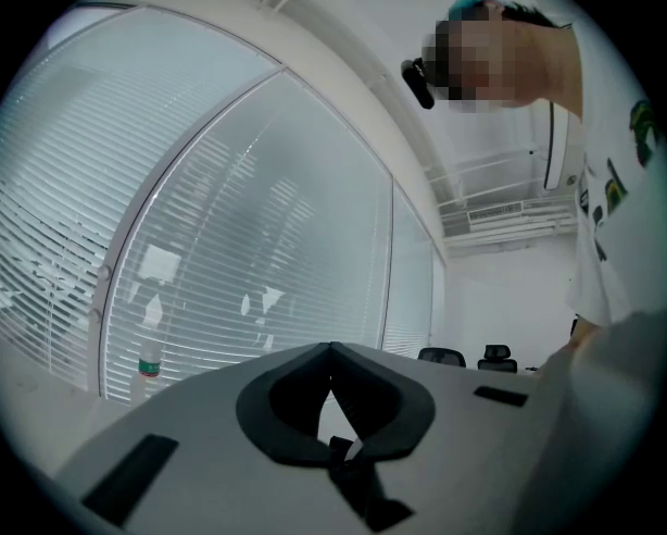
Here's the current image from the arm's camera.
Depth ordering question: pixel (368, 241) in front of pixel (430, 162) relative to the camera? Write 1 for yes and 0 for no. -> 1
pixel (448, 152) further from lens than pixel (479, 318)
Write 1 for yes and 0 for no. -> 0
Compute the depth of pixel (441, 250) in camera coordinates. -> That's 246 cm.
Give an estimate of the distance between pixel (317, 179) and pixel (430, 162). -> ~249 cm
